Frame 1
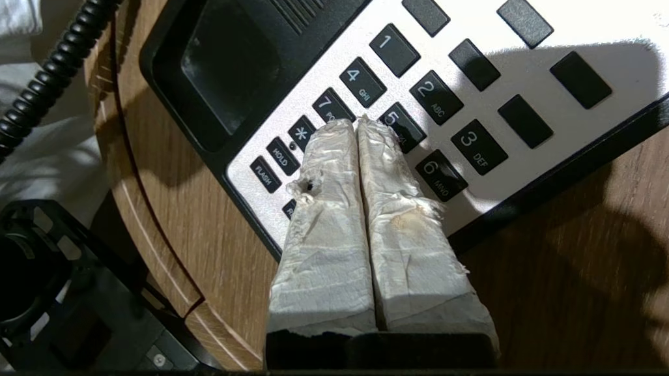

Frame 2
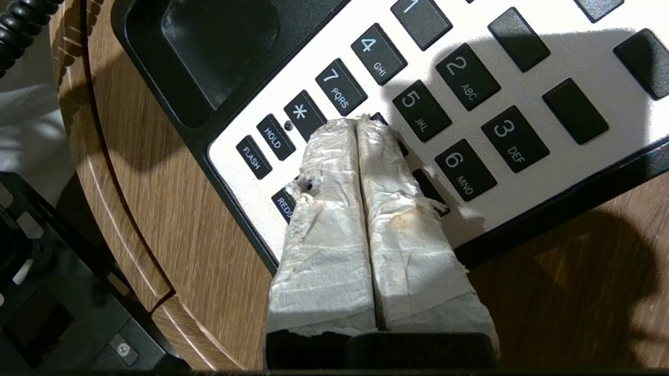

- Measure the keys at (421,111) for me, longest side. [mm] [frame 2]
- 15 mm.
